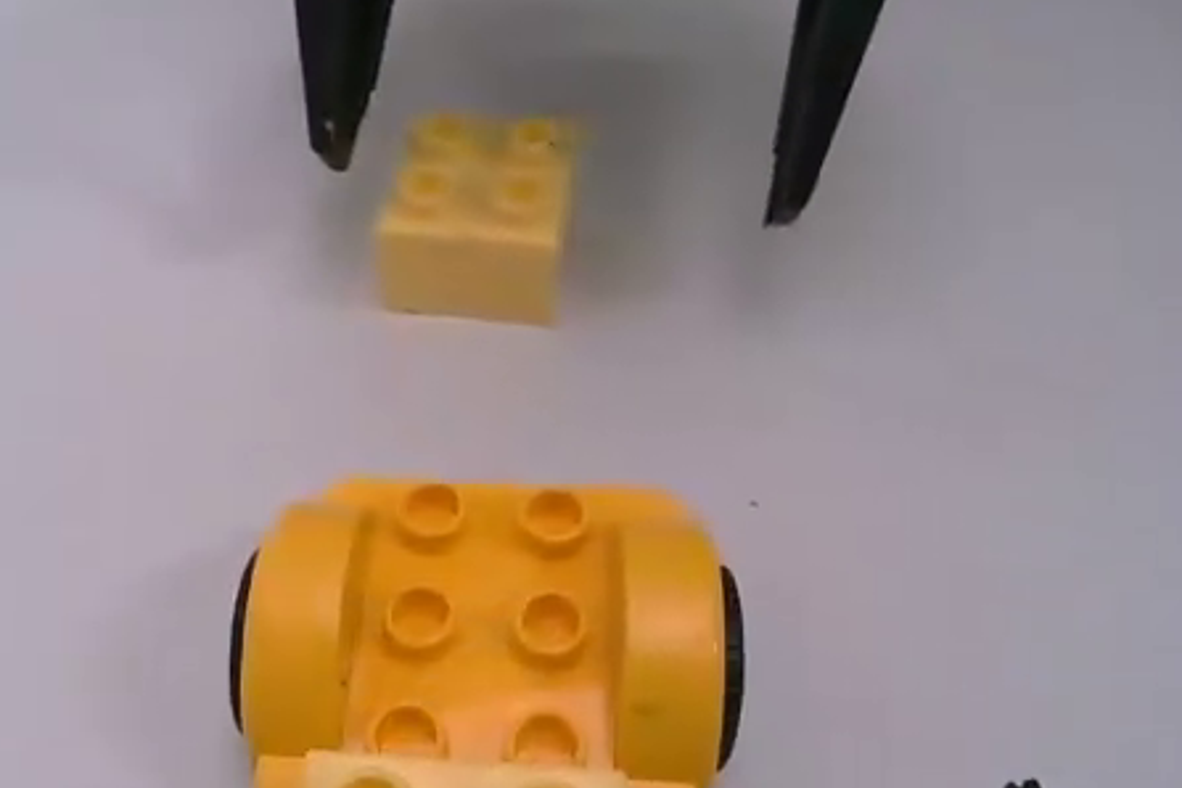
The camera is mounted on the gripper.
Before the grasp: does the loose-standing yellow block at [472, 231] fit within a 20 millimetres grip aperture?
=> No.
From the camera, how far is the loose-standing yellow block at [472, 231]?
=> 17.7 centimetres.
